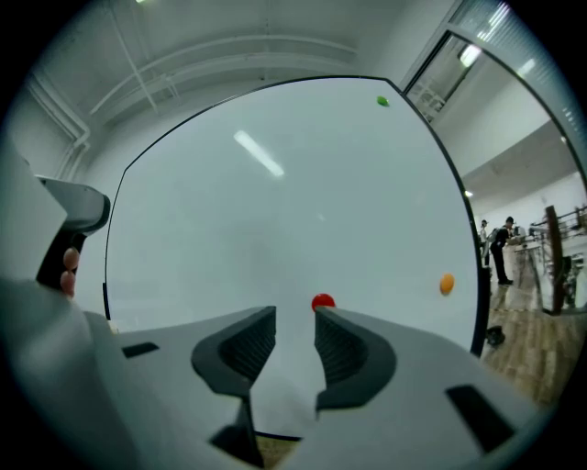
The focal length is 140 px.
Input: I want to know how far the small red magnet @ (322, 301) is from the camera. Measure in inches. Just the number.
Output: 6.8
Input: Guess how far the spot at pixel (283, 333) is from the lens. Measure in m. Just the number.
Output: 0.171
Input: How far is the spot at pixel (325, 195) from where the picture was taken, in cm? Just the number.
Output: 19.7
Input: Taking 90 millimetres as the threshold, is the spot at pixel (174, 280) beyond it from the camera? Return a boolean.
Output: True
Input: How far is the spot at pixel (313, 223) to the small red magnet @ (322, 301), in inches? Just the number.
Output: 4.2
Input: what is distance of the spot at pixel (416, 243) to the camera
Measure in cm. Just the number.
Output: 16.3
